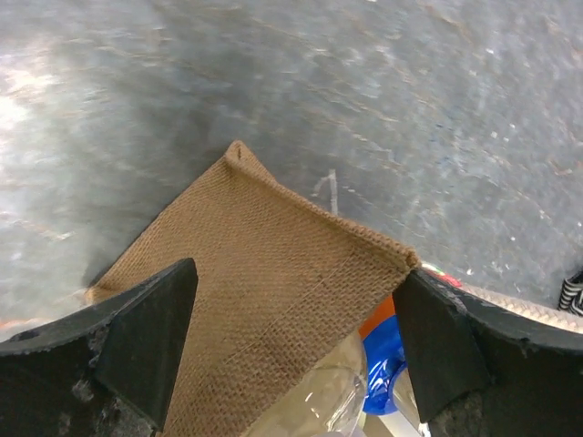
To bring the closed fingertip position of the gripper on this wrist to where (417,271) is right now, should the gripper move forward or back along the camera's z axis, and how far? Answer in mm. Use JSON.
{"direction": "back", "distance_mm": 27}

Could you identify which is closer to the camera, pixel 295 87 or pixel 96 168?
pixel 96 168

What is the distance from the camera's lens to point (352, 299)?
13.0 centimetres

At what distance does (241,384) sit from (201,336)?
3.4 cm

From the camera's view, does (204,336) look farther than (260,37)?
No

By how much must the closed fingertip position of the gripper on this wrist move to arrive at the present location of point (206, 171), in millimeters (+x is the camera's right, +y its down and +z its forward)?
(-57, -49, 84)

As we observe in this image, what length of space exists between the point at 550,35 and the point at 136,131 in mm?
379

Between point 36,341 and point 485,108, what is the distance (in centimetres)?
36.8

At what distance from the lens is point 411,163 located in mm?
312

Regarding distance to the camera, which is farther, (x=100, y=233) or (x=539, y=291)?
(x=539, y=291)

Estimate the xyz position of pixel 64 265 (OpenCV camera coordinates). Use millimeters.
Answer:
(-142, 29, 214)

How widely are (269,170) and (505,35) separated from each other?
246mm

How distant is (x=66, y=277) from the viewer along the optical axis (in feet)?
0.712

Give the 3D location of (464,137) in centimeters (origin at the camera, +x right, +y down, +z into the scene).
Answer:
(15.6, -7.5, 33.0)

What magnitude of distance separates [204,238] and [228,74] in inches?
4.00

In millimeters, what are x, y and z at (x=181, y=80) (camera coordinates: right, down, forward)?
(-68, -81, 208)

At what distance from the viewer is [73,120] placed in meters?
0.191

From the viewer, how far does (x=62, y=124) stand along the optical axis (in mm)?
189

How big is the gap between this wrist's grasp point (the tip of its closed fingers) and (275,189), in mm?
58

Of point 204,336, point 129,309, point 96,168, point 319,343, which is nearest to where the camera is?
point 129,309

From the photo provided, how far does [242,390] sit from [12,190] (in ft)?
0.547

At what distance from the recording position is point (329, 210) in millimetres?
290

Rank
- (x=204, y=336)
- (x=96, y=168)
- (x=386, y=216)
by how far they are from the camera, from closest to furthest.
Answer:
(x=204, y=336) < (x=96, y=168) < (x=386, y=216)

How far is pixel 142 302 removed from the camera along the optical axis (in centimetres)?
10.0

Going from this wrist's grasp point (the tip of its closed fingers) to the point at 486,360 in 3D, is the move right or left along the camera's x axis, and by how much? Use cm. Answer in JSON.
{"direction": "right", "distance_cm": 4.1}

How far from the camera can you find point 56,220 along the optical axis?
204 millimetres

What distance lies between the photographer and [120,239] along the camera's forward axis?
0.735ft
